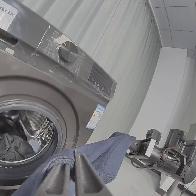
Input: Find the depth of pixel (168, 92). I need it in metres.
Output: 2.348 metres
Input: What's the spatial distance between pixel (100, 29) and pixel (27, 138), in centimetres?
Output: 118.1 centimetres
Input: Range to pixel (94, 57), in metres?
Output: 1.066 metres
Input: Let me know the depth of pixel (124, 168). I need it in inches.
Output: 66.2 inches
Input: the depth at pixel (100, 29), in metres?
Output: 1.014 metres
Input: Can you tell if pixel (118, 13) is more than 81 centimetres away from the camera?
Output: Yes
